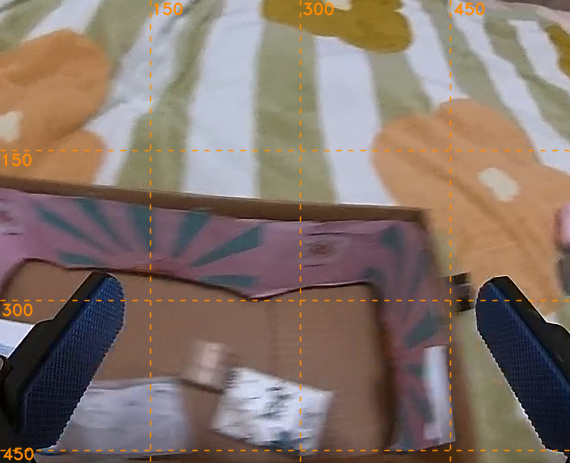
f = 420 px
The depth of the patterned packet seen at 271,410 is ten inches.
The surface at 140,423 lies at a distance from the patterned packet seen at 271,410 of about three inches.
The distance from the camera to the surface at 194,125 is sixteen inches.
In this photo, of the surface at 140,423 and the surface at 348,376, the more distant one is the surface at 348,376.
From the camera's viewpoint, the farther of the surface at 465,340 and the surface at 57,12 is the surface at 57,12.
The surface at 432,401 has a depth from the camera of eight inches.
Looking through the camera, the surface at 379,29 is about twenty-three inches away.
